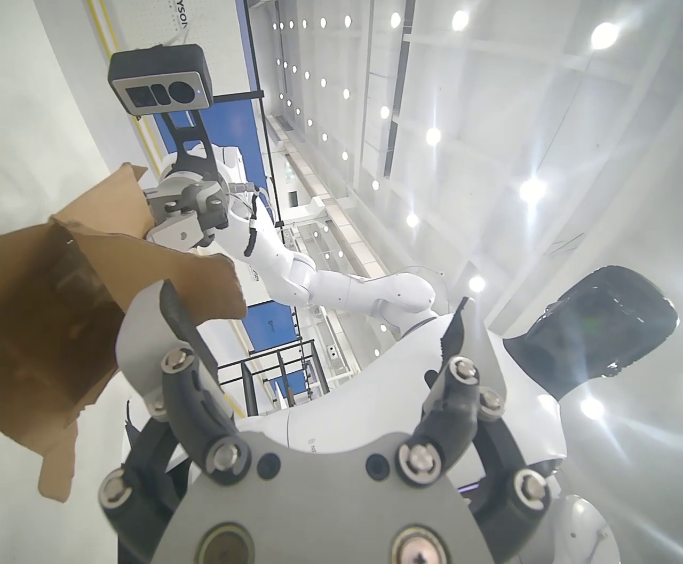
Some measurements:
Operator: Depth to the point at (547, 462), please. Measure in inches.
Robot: 13.2
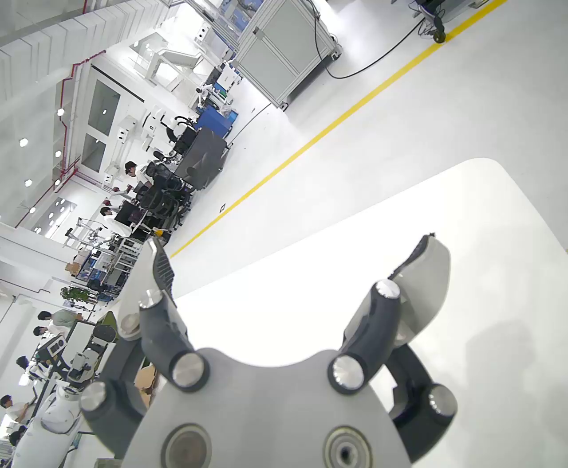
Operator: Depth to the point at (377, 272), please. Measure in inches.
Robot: 11.0
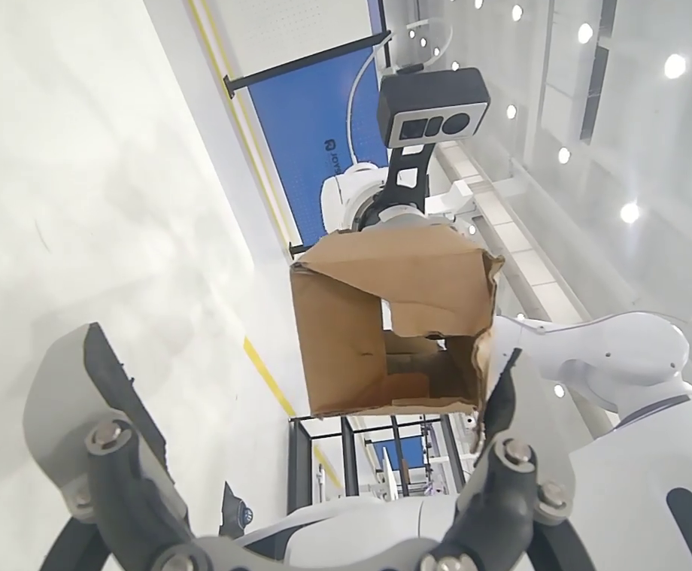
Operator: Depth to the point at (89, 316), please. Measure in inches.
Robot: 9.1
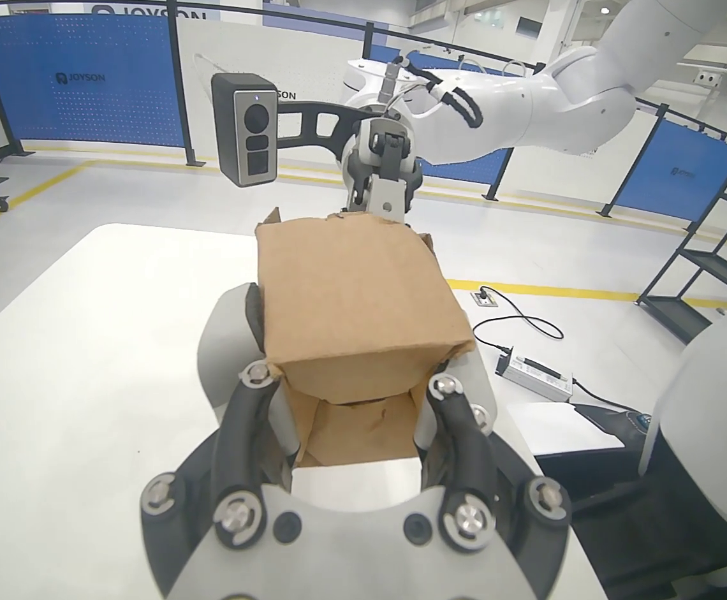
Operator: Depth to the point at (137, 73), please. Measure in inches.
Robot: 87.5
